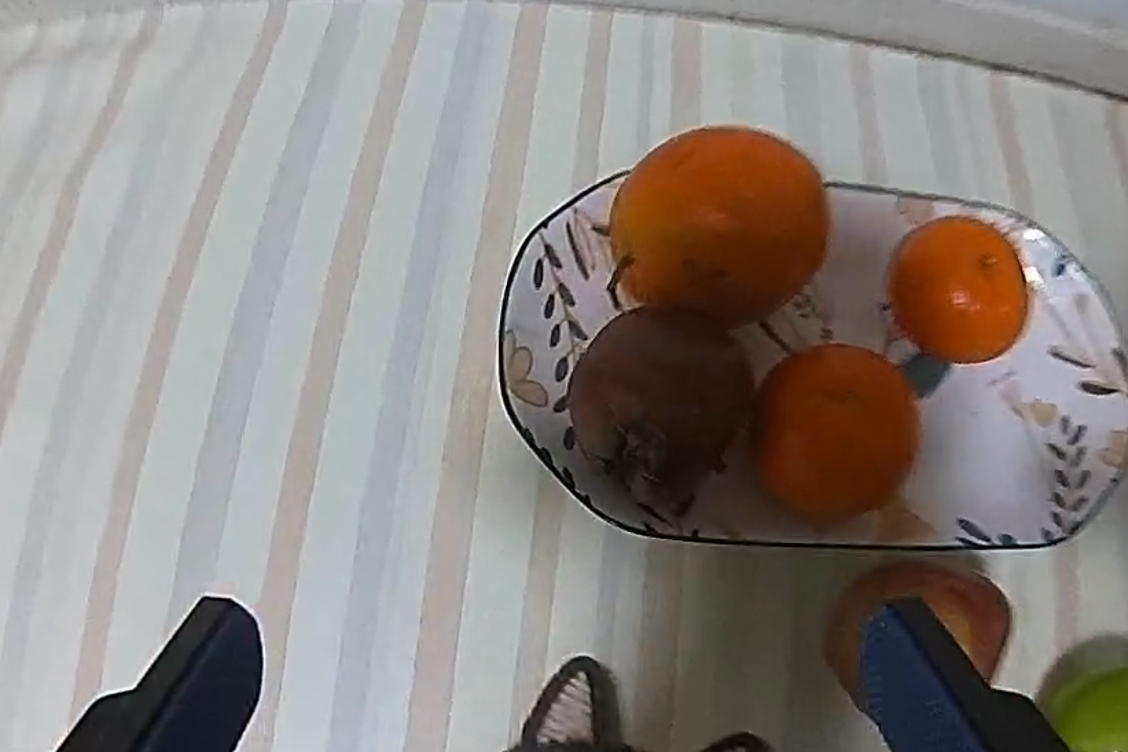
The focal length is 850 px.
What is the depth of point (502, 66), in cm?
40.3
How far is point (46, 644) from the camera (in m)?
0.293
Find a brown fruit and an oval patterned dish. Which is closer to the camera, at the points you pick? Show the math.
Brown fruit: at (661, 388), depth ≈ 26.5 cm
Oval patterned dish: at (1028, 437), depth ≈ 32.2 cm
Comparison: 26.5 < 32.2
Closer to the camera: brown fruit
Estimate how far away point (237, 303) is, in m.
0.353
